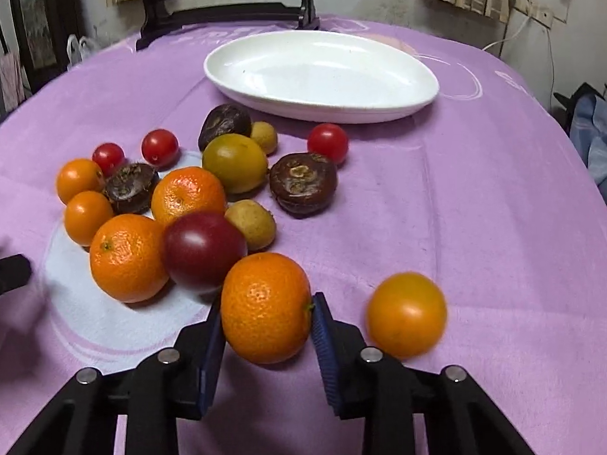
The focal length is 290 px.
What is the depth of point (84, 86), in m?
0.347
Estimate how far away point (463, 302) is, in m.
0.127
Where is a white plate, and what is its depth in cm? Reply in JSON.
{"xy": [317, 77], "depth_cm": 29.2}
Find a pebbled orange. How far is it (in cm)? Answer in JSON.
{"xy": [265, 295], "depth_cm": 9.7}
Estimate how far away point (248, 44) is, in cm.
32.3
